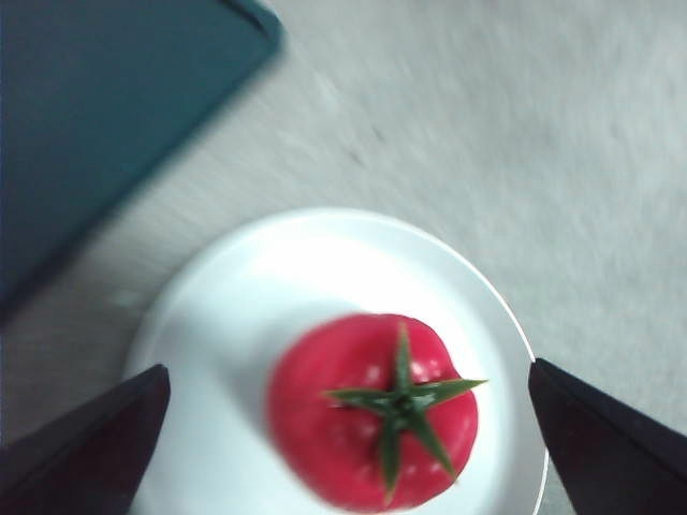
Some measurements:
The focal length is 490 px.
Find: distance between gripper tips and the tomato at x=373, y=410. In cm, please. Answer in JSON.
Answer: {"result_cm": 5.0}
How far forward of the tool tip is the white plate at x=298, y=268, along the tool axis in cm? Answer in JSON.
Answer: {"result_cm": 13.1}
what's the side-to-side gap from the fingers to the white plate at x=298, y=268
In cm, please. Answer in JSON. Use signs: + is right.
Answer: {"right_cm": -2.8}
